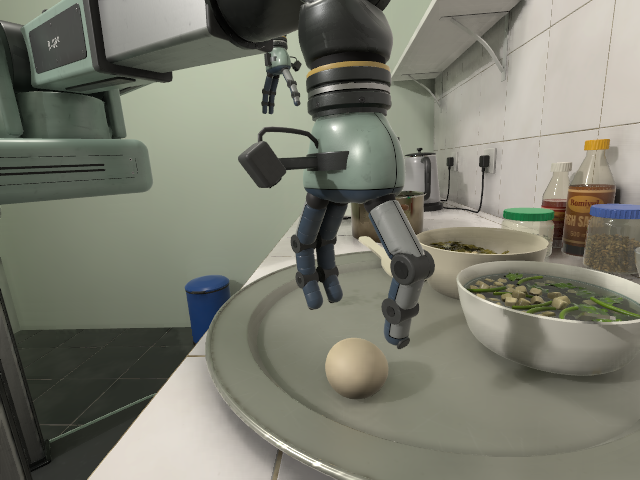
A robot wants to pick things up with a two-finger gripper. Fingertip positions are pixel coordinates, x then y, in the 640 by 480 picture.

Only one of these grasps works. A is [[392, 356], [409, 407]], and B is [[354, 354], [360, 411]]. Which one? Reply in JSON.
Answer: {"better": "B", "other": "slips"}

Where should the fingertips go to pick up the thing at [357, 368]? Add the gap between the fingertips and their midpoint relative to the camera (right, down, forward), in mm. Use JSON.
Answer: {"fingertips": [[313, 386], [401, 369]], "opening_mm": 78, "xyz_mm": [33, 116, 280]}

